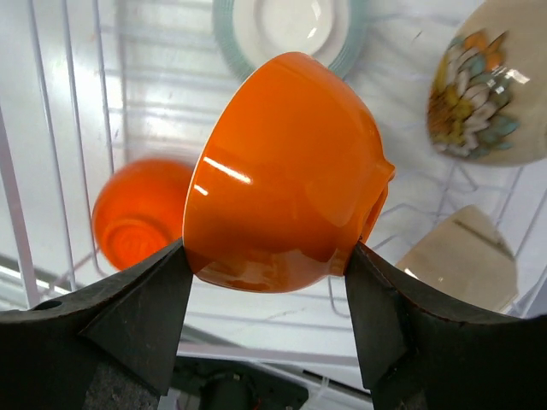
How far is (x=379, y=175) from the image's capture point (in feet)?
0.424

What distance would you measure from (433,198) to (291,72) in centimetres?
25.4

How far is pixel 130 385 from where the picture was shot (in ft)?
0.281

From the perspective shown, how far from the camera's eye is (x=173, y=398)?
17.37 inches

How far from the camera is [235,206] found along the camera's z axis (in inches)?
4.43

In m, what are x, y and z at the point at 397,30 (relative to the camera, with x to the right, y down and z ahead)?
(0.094, -0.138, 0.266)

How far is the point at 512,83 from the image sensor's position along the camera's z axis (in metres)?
0.181

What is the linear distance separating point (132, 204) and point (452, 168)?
0.923 ft

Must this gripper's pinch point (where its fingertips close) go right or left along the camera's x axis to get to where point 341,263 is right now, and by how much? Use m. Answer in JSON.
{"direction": "right", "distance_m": 0.029}

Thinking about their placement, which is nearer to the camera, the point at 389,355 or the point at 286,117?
the point at 389,355

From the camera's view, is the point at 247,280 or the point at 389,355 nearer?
the point at 389,355

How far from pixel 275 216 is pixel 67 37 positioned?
266 mm

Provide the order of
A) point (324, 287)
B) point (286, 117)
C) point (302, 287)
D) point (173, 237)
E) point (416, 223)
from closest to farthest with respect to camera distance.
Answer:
1. point (286, 117)
2. point (302, 287)
3. point (173, 237)
4. point (416, 223)
5. point (324, 287)

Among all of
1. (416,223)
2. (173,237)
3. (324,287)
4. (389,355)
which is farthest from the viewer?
(324,287)

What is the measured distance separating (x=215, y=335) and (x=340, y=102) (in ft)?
1.141

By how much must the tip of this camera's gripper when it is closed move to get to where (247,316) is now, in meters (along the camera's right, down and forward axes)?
(-0.032, 0.112, 0.236)

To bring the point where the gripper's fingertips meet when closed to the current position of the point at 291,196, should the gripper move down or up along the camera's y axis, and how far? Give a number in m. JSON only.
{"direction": "up", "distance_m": 0.021}

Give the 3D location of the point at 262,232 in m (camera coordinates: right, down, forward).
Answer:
(-0.006, 0.010, 0.116)

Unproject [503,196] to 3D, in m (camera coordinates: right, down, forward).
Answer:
(0.217, -0.007, 0.323)

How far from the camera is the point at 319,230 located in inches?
4.68

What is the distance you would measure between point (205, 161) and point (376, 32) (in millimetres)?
224

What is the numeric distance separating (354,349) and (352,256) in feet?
1.065

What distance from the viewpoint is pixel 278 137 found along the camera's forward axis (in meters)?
0.112

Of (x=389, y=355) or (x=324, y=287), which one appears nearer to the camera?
(x=389, y=355)

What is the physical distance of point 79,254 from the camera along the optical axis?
351mm

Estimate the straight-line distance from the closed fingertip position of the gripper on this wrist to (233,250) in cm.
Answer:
3.2

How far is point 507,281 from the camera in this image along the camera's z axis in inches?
8.84
